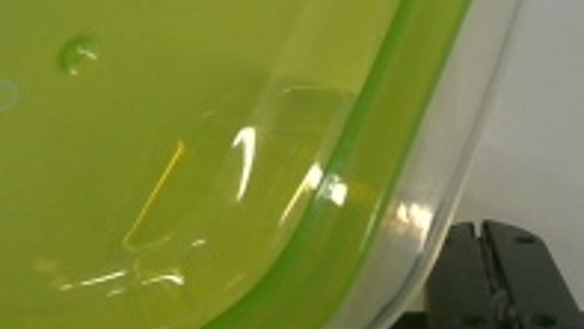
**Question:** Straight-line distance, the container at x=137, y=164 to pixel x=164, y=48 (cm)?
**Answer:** approx. 3.4cm

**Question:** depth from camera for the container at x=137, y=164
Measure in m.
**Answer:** approx. 0.159m

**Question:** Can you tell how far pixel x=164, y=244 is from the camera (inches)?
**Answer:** approx. 5.5in

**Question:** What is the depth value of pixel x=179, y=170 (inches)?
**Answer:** approx. 6.0in

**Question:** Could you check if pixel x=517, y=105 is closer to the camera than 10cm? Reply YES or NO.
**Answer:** NO

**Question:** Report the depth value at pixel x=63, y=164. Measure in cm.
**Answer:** approx. 16.9cm

